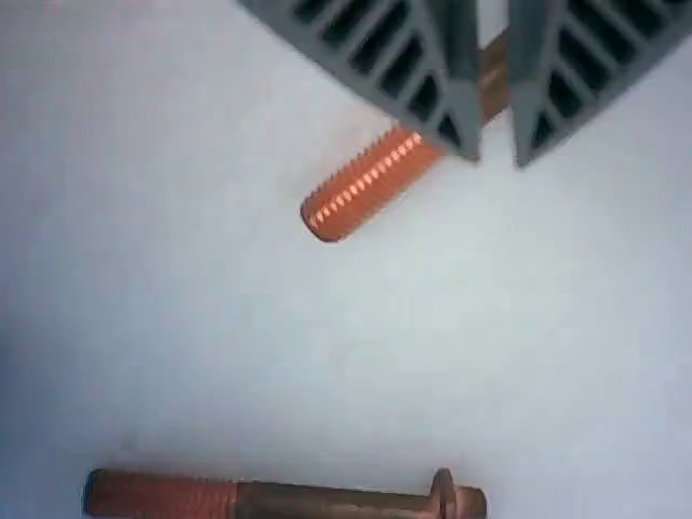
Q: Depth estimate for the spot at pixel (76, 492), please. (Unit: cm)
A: about 17.9 centimetres
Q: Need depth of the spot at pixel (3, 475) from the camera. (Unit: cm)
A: about 18.6 centimetres
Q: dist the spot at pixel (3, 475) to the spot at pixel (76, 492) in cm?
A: about 3.3 centimetres
